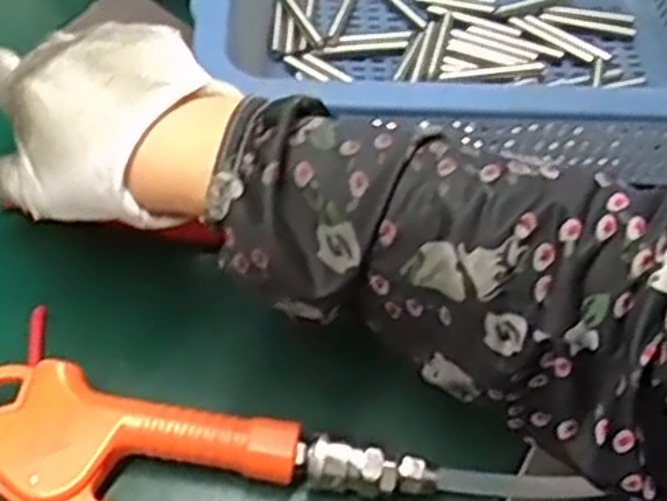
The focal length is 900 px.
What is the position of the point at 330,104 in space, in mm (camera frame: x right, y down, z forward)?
(-1, -61, 369)

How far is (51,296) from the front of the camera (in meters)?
0.41

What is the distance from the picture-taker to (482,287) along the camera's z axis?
12.29 inches

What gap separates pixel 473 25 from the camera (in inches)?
21.19

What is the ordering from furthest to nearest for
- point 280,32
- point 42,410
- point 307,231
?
1. point 280,32
2. point 42,410
3. point 307,231

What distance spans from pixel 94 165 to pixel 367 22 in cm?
26.5

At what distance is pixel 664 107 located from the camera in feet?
1.25

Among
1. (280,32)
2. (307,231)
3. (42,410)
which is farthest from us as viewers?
(280,32)

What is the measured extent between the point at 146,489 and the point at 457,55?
0.30 meters

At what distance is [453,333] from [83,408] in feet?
0.49

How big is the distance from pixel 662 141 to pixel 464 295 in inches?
7.19

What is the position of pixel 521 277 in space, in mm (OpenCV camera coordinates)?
(64, 8, 311)

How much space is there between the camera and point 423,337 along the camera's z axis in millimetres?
344

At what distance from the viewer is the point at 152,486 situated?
37.6 centimetres

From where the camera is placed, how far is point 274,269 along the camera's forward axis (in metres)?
0.32

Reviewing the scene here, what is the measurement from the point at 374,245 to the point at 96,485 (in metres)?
0.14

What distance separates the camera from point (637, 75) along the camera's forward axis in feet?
1.75

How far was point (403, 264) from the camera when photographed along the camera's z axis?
1.054 feet

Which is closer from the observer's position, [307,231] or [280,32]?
[307,231]

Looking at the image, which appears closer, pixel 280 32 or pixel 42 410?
pixel 42 410

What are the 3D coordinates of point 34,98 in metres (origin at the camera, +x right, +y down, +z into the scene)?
(-0.118, -0.061, 0.355)

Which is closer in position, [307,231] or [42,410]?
[307,231]

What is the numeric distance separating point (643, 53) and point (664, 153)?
0.12 metres
